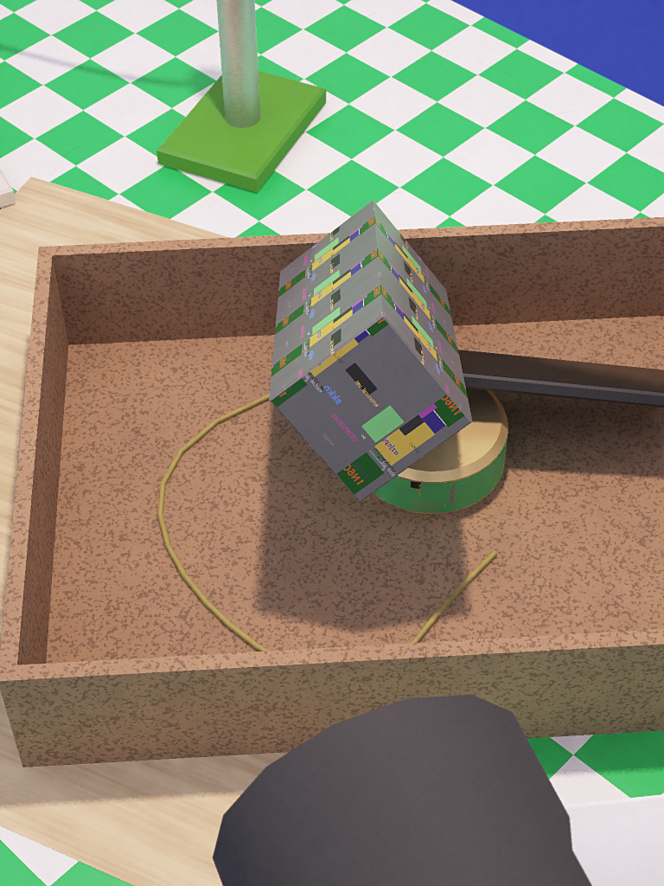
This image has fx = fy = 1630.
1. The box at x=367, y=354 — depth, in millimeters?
760
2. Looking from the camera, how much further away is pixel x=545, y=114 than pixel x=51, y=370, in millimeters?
235
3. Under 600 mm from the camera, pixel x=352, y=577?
No.
